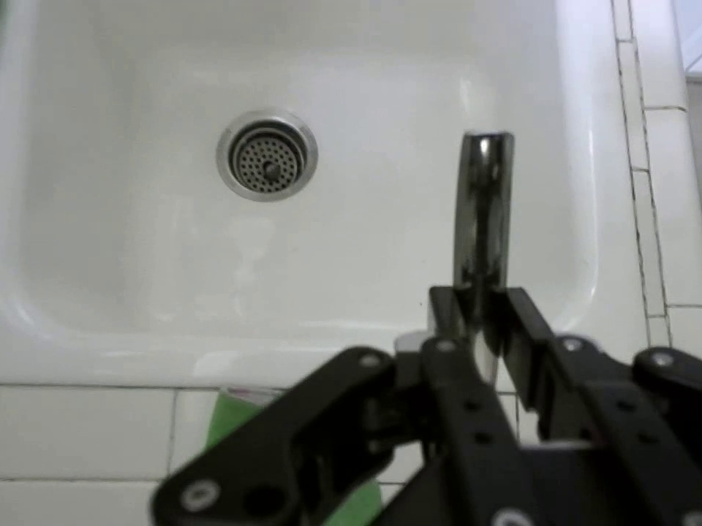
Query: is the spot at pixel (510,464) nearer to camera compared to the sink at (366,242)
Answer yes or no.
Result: yes
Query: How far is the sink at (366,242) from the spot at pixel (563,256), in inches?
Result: That's roughly 9.3 in.
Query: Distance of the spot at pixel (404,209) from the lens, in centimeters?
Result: It's 59.9 cm away.
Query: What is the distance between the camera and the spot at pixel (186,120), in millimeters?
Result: About 617 mm.
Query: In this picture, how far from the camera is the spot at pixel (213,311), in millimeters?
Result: Roughly 569 mm.
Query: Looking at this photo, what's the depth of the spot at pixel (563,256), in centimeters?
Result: Close to 40.7 cm.
